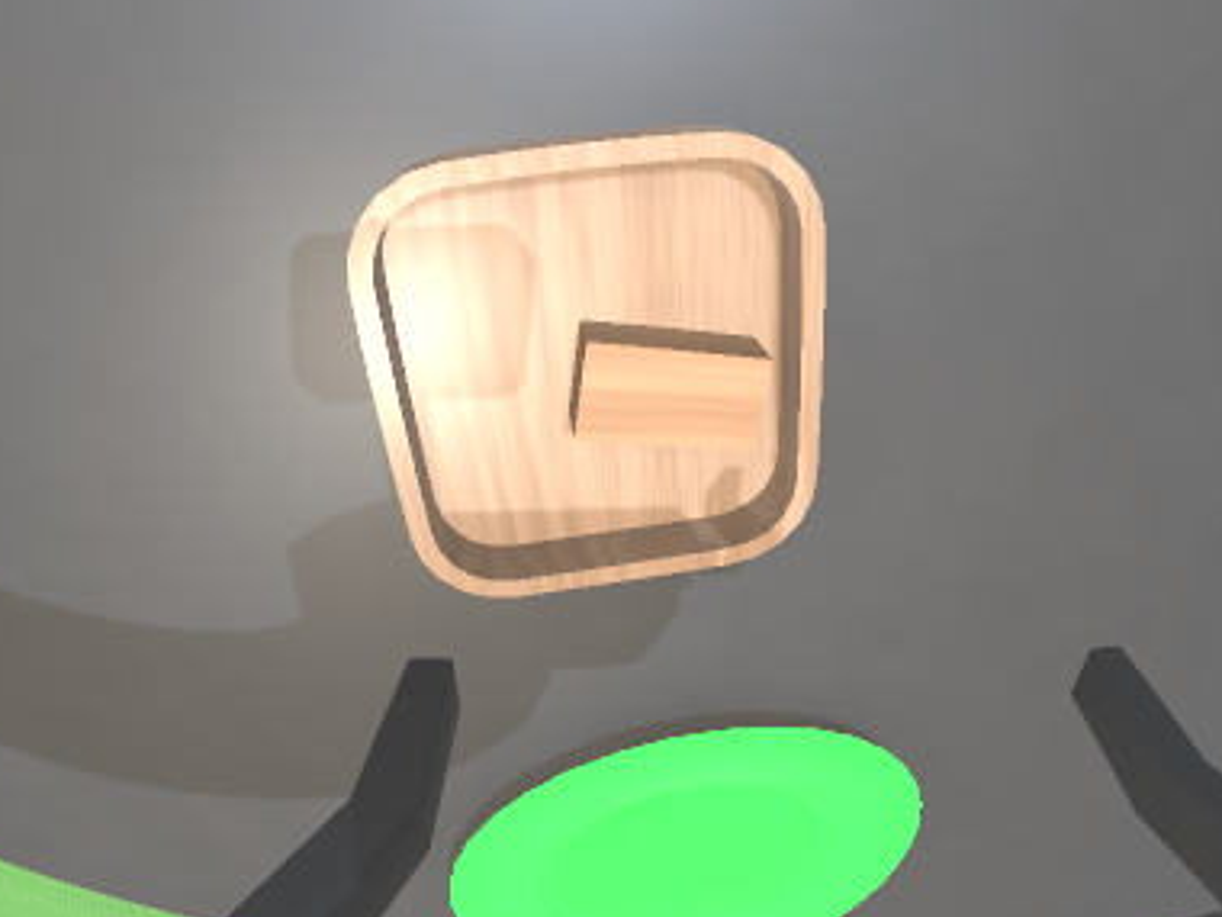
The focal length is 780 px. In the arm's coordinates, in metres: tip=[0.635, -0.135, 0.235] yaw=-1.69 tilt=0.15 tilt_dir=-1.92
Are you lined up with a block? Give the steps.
Block: at (667, 387)
Going straight down, the gripper lands at: (629, 318)
Offset right in the image: about 0.008 m
Offset up in the image: about -0.014 m
Image right, in the arm's axes = (cos(yaw), sin(yaw)) = (cos(-1.69), sin(-1.69)) = (-0.119, -0.993)
Image up, in the arm's axes = (-sin(yaw), cos(yaw)) = (0.993, -0.119)
Move = offset right * image right + offset up * image up = 0.008 * (-0.119, -0.993) + (-0.014) * (0.993, -0.119) = (-0.015, -0.006) m
Target = tip + move = (0.635, -0.135) + (-0.015, -0.006) = (0.620, -0.141) m
Distance to move = sqrt((-0.015)^2 + (-0.006)^2) = 0.016 m
Lined up (within 0.02 m)? 0.016 < 0.02, so yes
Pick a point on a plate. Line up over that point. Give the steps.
Plate: at (686, 854)
Going straight down, the gripper lands at: (629, 318)
Offset right in the image: about 0.033 m
Offset up in the image: about -0.281 m
Image right, in the arm's axes = (cos(yaw), sin(yaw)) = (cos(-1.69), sin(-1.69)) = (-0.119, -0.993)
Image up, in the arm's axes = (-sin(yaw), cos(yaw)) = (0.993, -0.119)
Move = offset right * image right + offset up * image up = 0.033 * (-0.119, -0.993) + (-0.281) * (0.993, -0.119) = (-0.283, 0.001) m
Target = tip + move = (0.635, -0.135) + (-0.283, 0.001) = (0.352, -0.134) m
Distance to move = sqrt((-0.283)^2 + 0.001^2) = 0.283 m
Lined up already (within 0.02 m)? 0.283 >= 0.02, so no
